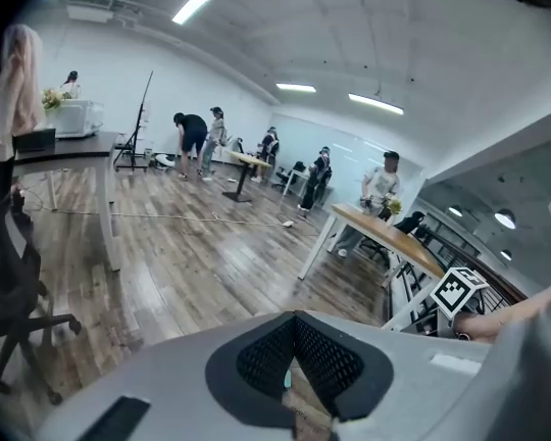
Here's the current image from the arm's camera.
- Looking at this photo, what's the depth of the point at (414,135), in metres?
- Approximately 2.764 m
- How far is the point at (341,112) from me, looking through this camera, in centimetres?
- Approximately 387.2 cm
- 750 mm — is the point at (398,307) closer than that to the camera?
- No
